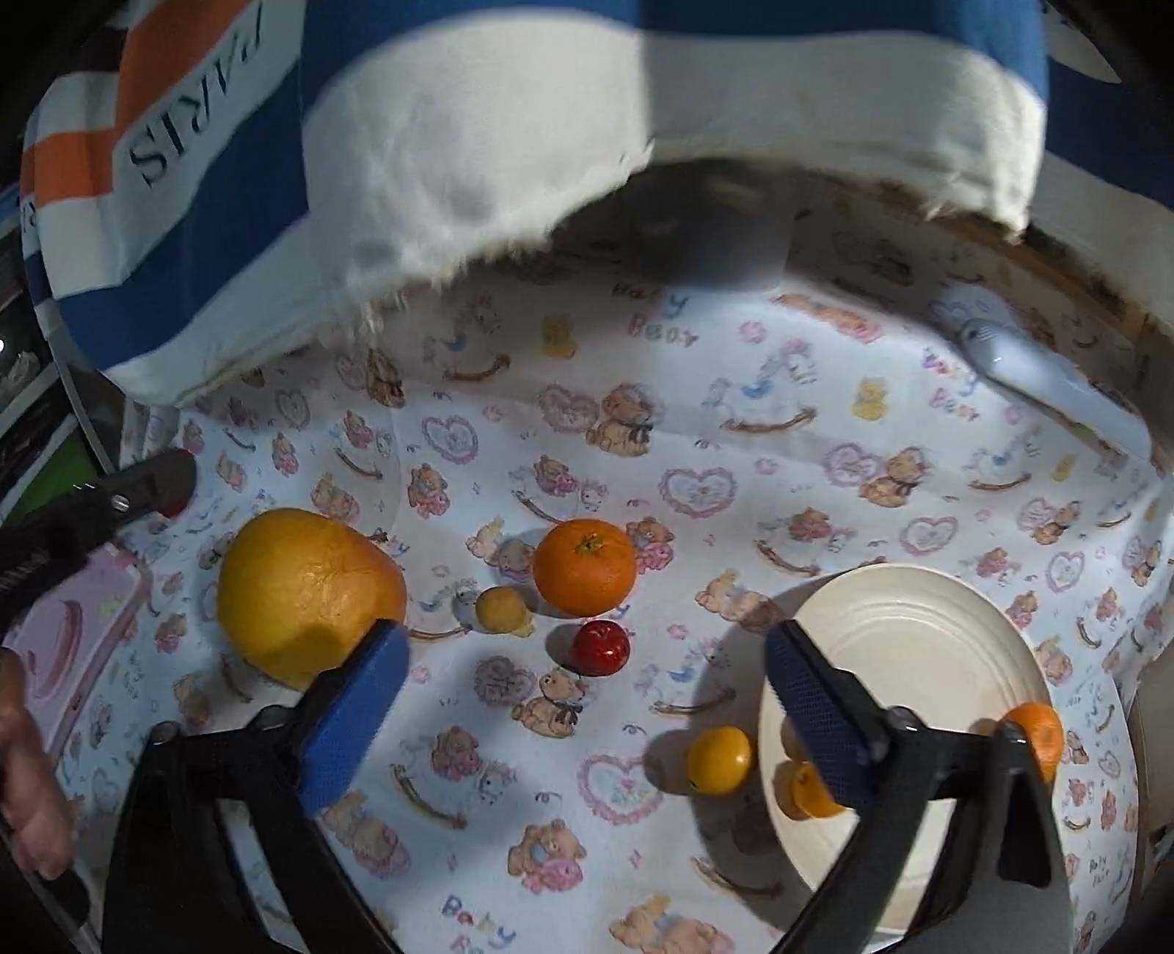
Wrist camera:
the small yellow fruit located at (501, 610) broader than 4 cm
No
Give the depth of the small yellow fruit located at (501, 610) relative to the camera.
Roughly 20.5 cm from the viewpoint.
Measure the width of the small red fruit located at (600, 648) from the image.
I'd estimate 2.6 cm.
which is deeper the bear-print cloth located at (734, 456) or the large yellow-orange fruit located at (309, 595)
The bear-print cloth.
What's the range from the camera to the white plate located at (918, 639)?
Maybe 18.9 cm.
